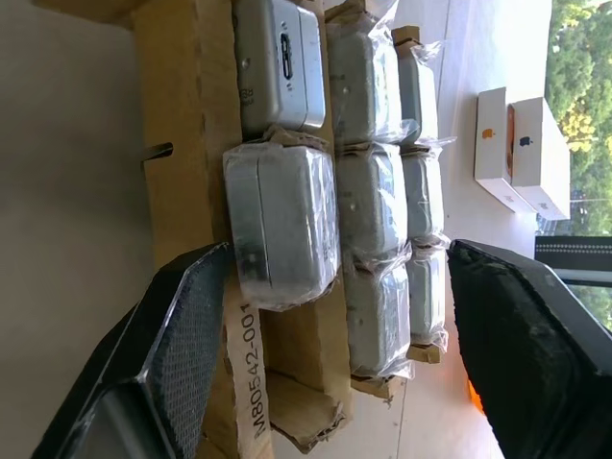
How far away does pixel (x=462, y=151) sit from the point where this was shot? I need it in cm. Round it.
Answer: Around 33 cm.
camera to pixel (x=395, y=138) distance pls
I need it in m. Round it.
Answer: Around 0.15 m.
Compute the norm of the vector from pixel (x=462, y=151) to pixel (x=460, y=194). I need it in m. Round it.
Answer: Around 0.04 m.
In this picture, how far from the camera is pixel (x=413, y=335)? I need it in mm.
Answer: Around 186 mm.
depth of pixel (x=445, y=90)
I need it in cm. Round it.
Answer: Around 30 cm.
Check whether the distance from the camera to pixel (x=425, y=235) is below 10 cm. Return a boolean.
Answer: False
